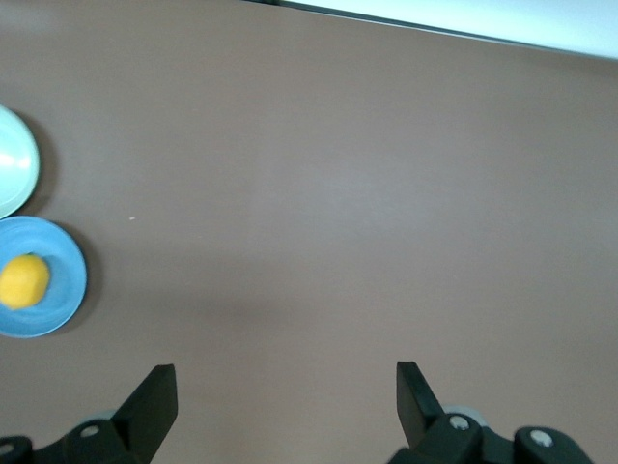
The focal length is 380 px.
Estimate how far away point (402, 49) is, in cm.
62.7
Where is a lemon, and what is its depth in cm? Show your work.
Location: (23, 280)
Endpoints: (25, 254), (25, 307)
Size in the image = 307 − 254 = 53 px
True size ≈ 8.3 cm
Distance from the camera = focal length × true size / size in the image = 380 × 8.3 / 53 = 59.5 cm
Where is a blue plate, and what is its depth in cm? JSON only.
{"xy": [68, 290], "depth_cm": 61.9}
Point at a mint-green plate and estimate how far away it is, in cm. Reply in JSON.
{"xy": [14, 159], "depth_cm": 60.4}
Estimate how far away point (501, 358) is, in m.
0.652
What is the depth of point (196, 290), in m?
0.635
